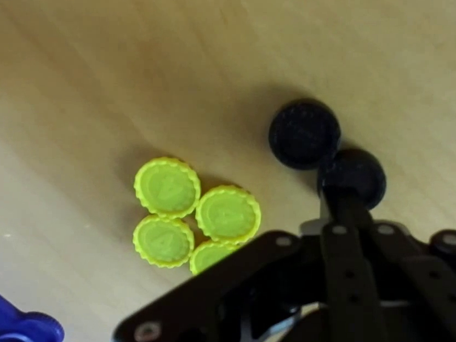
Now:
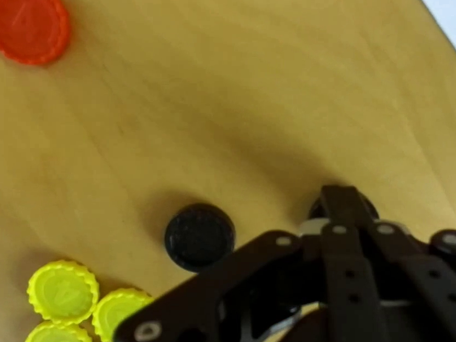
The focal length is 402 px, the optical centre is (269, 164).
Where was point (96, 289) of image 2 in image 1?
[198, 185]
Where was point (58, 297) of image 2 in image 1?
[163, 192]
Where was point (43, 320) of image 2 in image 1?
[149, 213]
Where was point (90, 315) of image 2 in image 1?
[193, 210]
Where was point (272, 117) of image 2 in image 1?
out of view
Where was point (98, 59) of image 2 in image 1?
out of view
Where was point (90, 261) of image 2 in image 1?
[191, 157]
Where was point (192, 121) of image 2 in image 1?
[301, 5]
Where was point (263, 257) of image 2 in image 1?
on the gripper
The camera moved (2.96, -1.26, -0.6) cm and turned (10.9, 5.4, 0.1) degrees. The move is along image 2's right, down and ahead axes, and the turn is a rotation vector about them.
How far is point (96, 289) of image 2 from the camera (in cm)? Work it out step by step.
Match in image 1: (198, 185)
Lens distortion: small
With the camera's turn undone = (198, 185) rotated by (-10.9, -5.4, -0.1) degrees = (155, 265)
Parallax in x = 155 - 96 = 59 px
Pixels from centre = 155 - 269 = -114 px
Depth = (focal length * move right - pixels from centre * move ahead) / parallax = (402 * 2.96 - (-114) * (-0.6)) / 59 = (1189.92 - 68.4) / 59 = 1121.52 / 59 = 19.0 cm
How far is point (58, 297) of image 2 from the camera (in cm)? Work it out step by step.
Match in image 1: (163, 192)
Lens distortion: small
With the camera's turn undone = (163, 192) rotated by (-10.9, -5.4, -0.1) degrees = (117, 273)
Parallax in x = 117 - 58 = 59 px
Pixels from centre = 117 - 269 = -152 px
Depth = (focal length * move right - pixels from centre * move ahead) / parallax = (402 * 2.96 - (-152) * (-0.6)) / 59 = (1189.92 - 91.2) / 59 = 1098.72 / 59 = 18.6 cm
